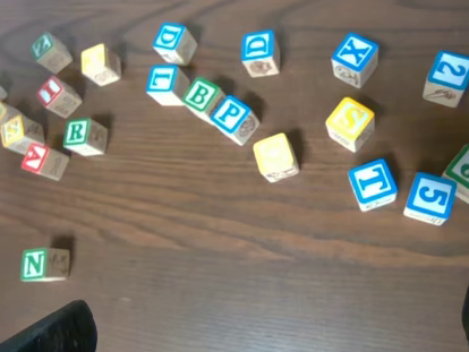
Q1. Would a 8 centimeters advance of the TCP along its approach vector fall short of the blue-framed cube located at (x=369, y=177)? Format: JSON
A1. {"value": true}

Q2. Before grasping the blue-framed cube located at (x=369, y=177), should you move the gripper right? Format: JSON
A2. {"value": true}

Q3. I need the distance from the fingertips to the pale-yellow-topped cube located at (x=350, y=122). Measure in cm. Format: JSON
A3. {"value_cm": 23.7}

